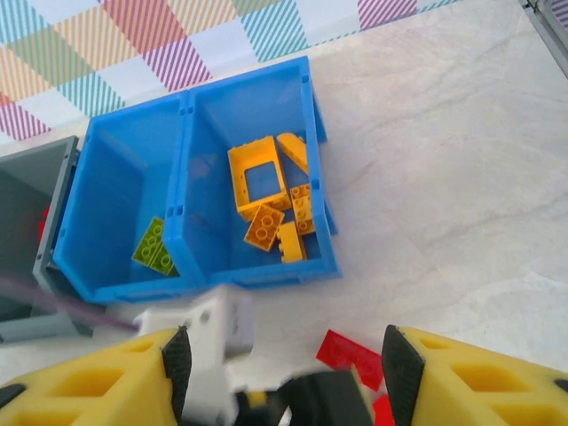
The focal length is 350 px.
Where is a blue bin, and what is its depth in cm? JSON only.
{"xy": [240, 110], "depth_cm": 44.8}
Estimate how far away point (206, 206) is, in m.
0.401
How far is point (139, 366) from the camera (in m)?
0.069
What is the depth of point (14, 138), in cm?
70.1
